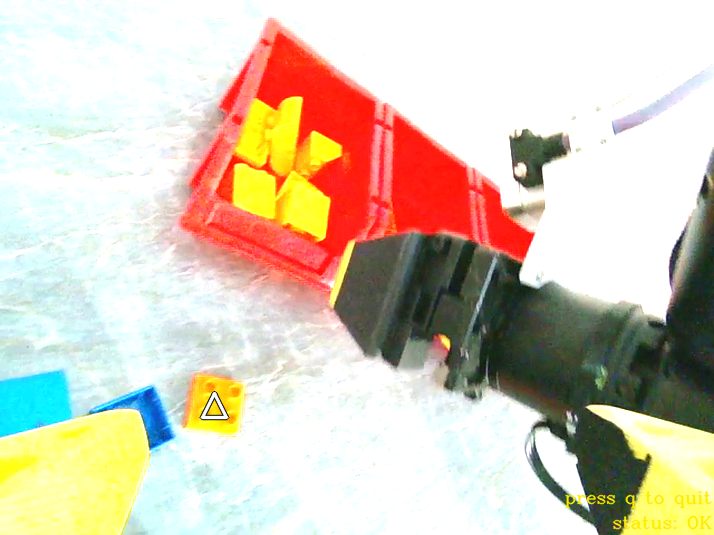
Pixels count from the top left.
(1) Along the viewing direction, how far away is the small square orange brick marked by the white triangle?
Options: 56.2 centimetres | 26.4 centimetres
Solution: 26.4 centimetres
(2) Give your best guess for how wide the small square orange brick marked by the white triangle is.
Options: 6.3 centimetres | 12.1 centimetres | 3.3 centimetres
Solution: 3.3 centimetres
